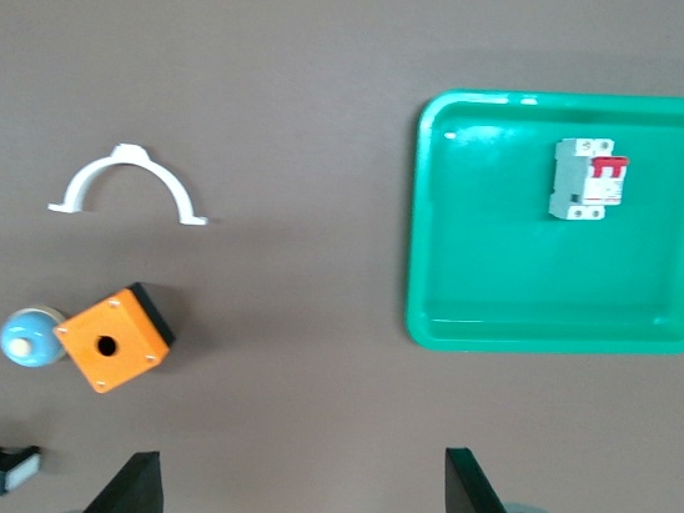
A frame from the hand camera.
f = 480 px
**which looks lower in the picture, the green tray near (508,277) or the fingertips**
The fingertips.

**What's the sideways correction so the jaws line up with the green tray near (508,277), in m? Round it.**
0.20m to the right.

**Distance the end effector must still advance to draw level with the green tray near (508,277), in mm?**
Around 366mm.

